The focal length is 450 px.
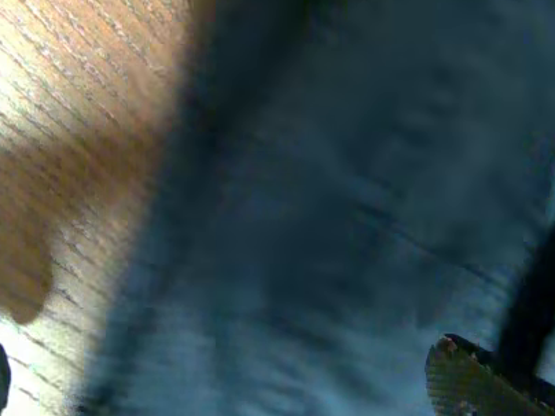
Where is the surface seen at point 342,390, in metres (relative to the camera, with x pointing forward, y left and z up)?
(0.151, -0.021, -0.060)

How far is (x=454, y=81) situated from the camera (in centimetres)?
13.0

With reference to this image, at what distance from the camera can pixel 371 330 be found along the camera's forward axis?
5.81 inches

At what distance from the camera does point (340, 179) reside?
12.5 centimetres

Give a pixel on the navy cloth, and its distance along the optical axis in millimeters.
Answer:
[367, 203], 131 millimeters

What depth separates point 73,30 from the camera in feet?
0.285

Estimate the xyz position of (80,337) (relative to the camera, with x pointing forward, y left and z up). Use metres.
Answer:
(0.108, 0.050, -0.033)

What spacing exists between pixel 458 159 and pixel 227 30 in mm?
79

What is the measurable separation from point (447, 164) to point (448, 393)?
6.9cm

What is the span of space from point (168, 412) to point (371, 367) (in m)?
0.068

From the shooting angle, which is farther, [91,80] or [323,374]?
[323,374]

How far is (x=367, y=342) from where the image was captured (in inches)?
5.85

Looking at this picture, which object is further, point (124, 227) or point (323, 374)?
point (323, 374)

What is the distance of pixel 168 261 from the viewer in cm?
11.2

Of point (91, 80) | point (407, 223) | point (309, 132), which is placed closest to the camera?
point (91, 80)

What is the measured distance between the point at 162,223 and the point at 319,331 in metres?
0.062

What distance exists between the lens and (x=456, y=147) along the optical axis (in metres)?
0.138

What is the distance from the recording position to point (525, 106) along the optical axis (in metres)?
0.143
